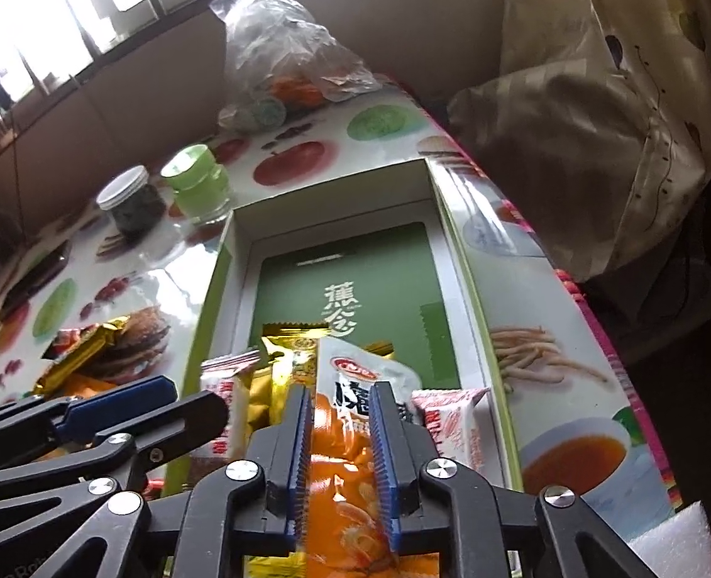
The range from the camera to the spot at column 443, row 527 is 66 mm.
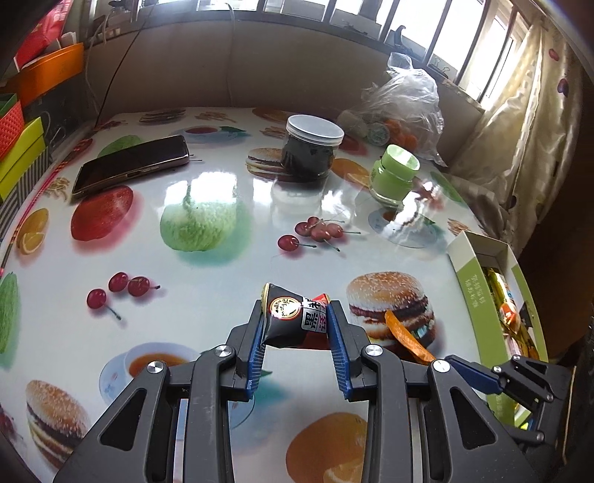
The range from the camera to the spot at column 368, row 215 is 251 mm.
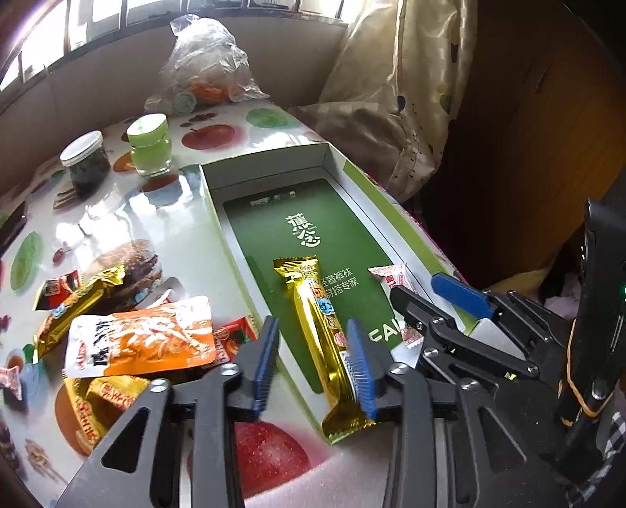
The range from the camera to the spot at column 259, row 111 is 362 mm.
